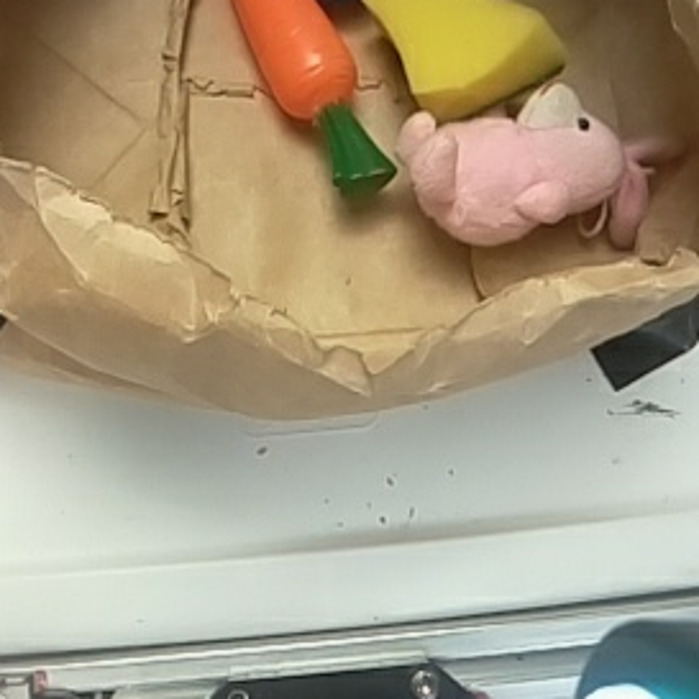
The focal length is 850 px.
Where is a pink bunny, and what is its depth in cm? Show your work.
Location: (515, 180)
Endpoints: (522, 237), (524, 109)
Apparent size = √((524 − 522)² + (237 − 109)²) = 128 px
Real size ≈ 3.9 cm
Distance from the camera = focal length × real size ÷ apparent size = 850 × 3.9 ÷ 128 = 25.9 cm
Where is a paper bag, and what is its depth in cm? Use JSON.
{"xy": [93, 277], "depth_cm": 16.8}
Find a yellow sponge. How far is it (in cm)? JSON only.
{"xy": [467, 34], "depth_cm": 25.5}
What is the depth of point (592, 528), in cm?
26.8
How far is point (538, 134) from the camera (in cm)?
25.0
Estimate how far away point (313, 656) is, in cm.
26.6
